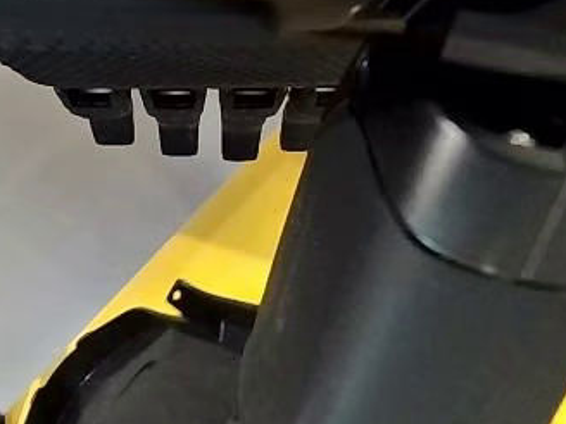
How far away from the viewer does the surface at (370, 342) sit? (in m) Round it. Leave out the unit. 0.06
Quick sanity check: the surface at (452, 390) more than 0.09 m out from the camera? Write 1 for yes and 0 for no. 0
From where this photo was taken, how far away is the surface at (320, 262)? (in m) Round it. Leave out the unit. 0.07
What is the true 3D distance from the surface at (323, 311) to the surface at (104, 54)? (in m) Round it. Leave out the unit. 0.05
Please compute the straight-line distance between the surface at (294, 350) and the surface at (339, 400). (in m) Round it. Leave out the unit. 0.01
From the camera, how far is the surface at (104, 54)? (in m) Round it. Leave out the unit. 0.08
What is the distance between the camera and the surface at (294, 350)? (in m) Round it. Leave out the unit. 0.07
